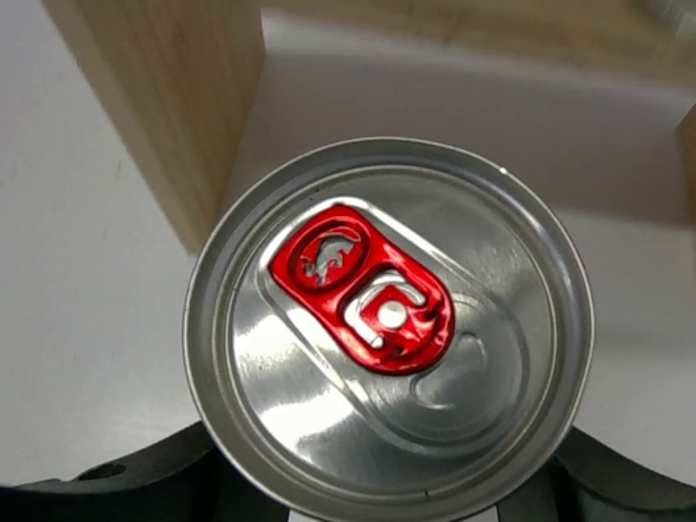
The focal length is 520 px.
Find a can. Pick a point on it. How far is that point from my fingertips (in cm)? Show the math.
Where the fingertips would meet: at (399, 381), depth ≈ 14.9 cm
Can: at (390, 313), depth ≈ 8.0 cm
Ahead = object depth - fingertip depth = 8.0 - 14.9 = -6.9 cm
Right of the fingertips ≈ 0.1 cm
Down from the fingertips ≈ -1.9 cm
Total distance = sqrt(ahead^2 + right^2 + down^2) = sqrt((-6.9)^2 + 0.1^2 + (-1.9)^2) = 7.2 cm
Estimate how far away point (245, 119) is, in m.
0.399
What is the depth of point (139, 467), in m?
0.077
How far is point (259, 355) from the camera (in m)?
0.083
